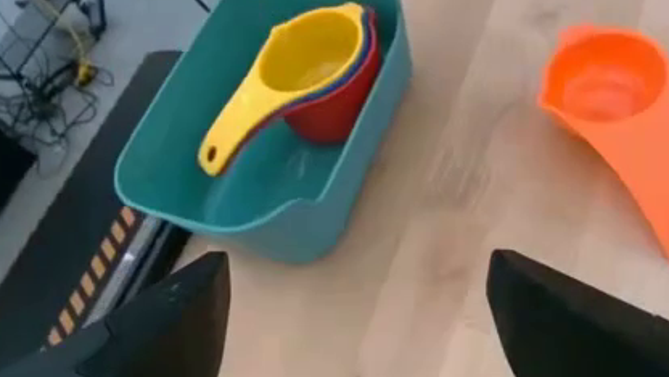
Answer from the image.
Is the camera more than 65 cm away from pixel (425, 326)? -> No
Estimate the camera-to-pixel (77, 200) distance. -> About 187.4 cm
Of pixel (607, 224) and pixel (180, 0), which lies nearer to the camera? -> Pixel (607, 224)
